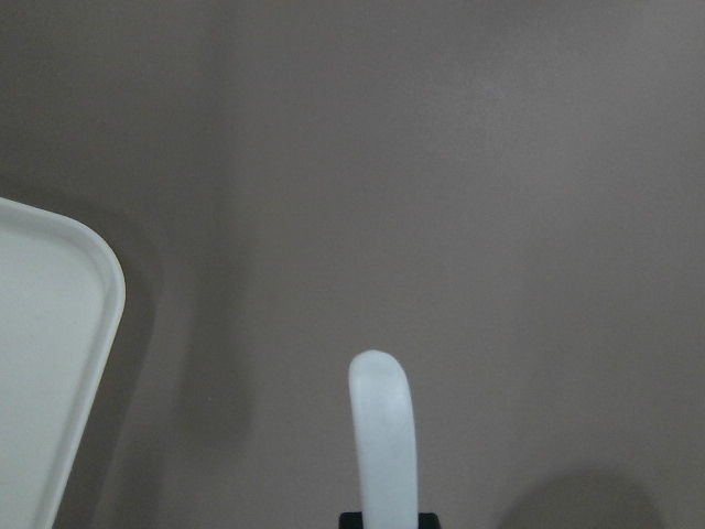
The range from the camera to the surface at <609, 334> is 12 in.
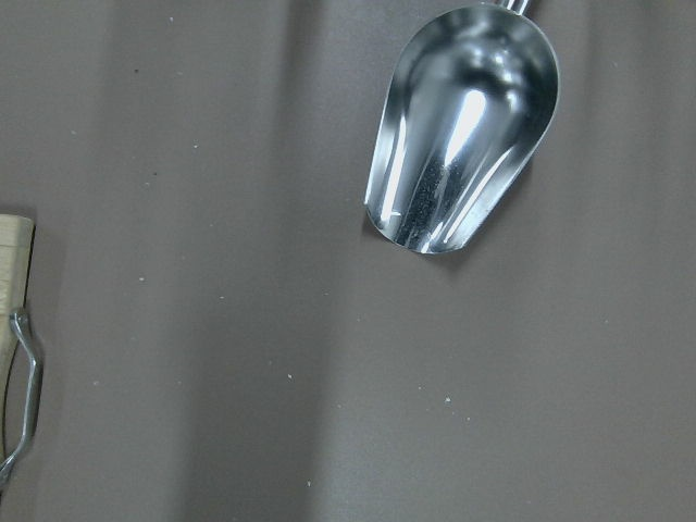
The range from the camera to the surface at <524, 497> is 12 in.
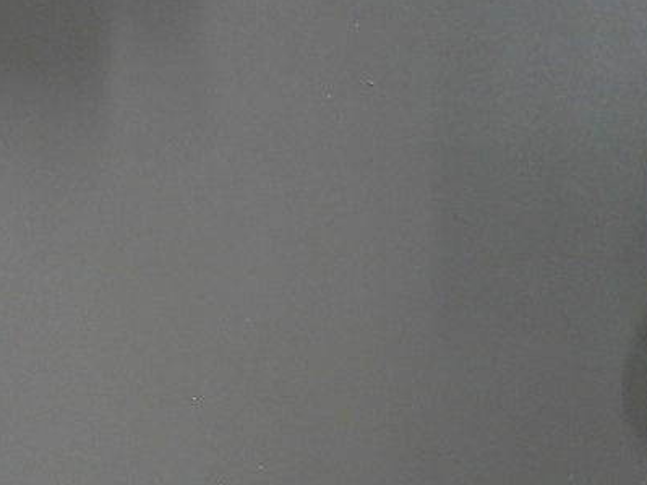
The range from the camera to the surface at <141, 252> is 13 in.
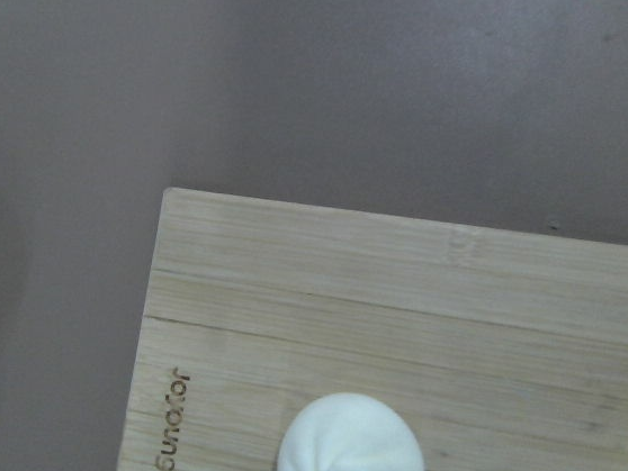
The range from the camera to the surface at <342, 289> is 9 in.
